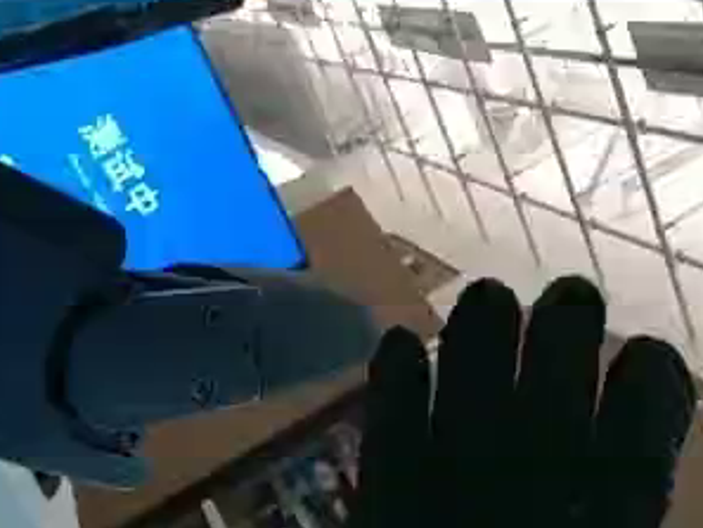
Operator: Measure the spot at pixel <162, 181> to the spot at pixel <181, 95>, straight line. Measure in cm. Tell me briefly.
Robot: Approximately 10.9 centimeters.
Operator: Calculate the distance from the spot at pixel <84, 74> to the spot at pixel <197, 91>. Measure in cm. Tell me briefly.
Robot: 14.1 centimeters
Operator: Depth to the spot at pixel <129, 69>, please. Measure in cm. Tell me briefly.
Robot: Somewhere near 111.7 centimeters.
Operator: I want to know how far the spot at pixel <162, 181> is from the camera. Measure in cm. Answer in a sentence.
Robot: The spot at pixel <162, 181> sits about 116.0 centimeters away.
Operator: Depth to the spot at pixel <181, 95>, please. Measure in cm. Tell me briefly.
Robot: Estimated at 114.8 centimeters.
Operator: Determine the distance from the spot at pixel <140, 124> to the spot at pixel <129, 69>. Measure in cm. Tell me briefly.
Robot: Best guess: 6.8 centimeters.
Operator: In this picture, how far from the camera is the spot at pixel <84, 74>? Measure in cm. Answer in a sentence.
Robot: The spot at pixel <84, 74> sits about 110.0 centimeters away.
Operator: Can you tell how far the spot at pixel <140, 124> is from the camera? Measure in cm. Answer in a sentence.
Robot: The depth is 113.6 centimeters.
